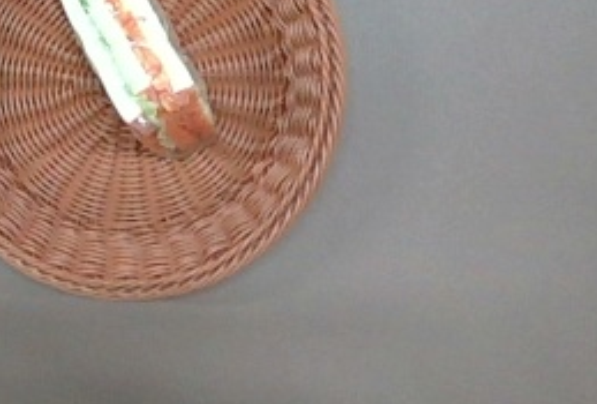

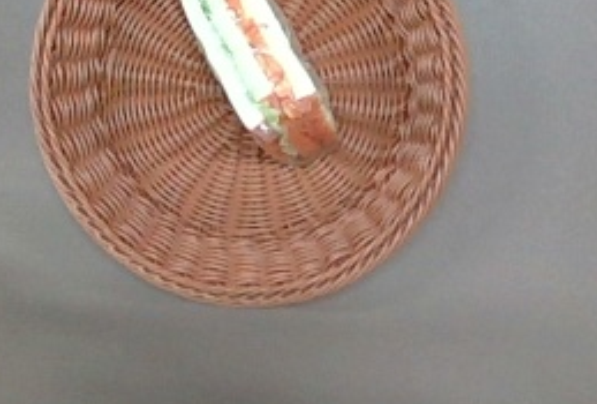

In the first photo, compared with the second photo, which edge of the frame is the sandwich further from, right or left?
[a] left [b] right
b
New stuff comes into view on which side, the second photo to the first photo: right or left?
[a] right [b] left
a
